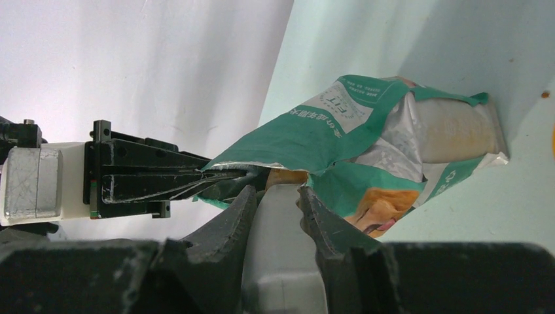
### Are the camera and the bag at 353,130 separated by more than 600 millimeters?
no

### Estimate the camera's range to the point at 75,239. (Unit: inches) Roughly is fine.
28 inches

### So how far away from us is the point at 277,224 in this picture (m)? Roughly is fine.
0.11 meters

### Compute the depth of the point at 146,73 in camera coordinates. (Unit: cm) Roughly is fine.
65 centimeters

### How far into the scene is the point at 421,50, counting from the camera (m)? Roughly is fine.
0.46 meters

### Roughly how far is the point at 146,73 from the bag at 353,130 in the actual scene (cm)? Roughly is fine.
57 centimeters

